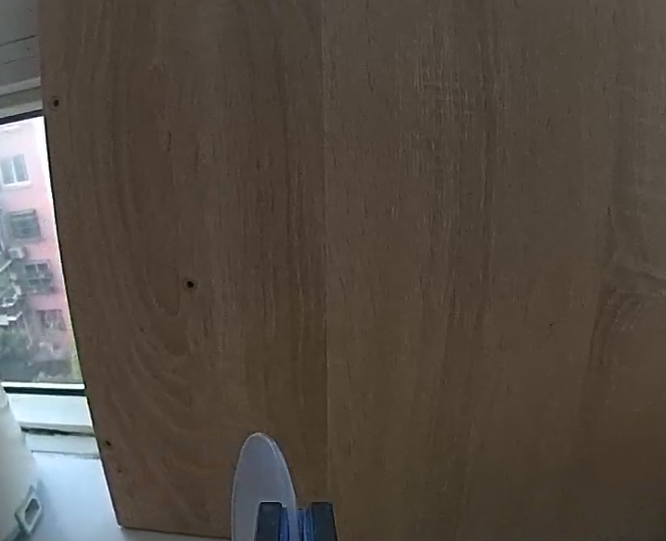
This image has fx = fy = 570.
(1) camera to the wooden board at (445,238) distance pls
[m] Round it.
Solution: Roughly 0.32 m
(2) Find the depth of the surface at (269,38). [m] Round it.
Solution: Roughly 0.30 m
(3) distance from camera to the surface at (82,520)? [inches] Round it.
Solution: Roughly 16 in
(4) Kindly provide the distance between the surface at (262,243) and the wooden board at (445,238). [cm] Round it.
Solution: Roughly 11 cm
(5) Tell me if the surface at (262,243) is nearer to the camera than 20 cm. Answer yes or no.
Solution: No
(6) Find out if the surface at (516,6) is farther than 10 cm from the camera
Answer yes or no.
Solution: Yes
